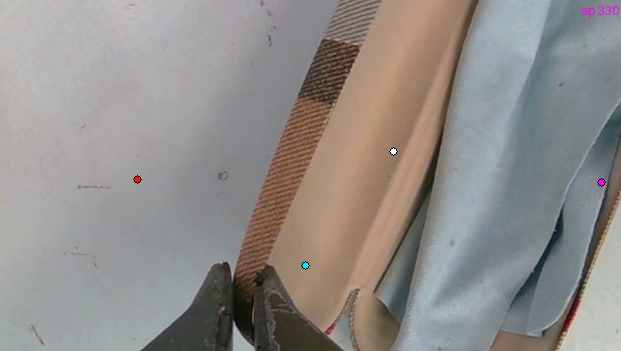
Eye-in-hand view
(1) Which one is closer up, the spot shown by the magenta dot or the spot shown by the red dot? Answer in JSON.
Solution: {"result": "spot shown by the magenta dot"}
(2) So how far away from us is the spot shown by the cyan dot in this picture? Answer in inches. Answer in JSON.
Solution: {"result_in": 6.4}
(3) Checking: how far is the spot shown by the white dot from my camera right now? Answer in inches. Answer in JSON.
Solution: {"result_in": 6.9}
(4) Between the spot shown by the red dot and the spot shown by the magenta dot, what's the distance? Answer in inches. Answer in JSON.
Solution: {"result_in": 6.6}
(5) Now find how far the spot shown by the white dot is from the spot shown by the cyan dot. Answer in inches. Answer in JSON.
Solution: {"result_in": 1.8}
